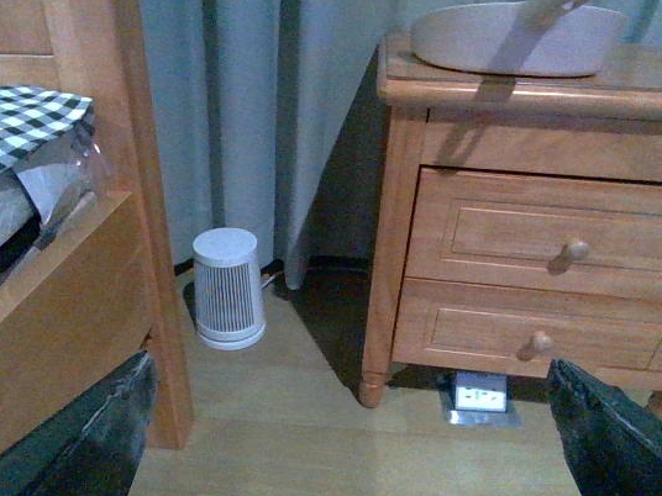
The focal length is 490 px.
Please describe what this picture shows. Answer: The picture shows a room with a wooden drawer cabinet holding a large pale round object, a white ribbed cylindrical device on the floor before a curtain, a wooden frame on the left, and dark gripper fingers at the lower edges.
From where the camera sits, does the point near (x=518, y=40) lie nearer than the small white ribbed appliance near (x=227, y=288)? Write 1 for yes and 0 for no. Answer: 1
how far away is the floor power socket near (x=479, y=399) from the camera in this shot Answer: 0.732 meters
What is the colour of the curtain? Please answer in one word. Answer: Blue
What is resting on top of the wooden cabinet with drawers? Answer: A large pale round object
